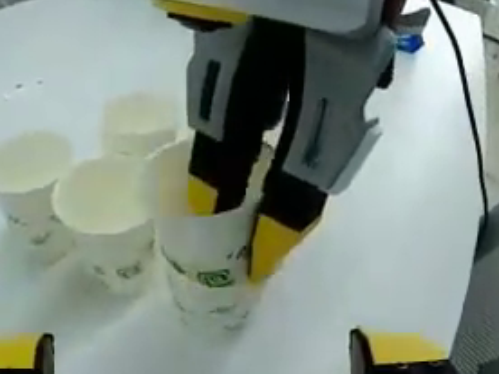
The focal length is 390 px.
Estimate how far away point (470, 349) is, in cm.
32.1
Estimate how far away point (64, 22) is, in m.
0.812
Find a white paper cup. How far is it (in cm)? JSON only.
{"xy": [98, 203], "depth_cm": 24.4}
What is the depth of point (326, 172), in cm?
15.0
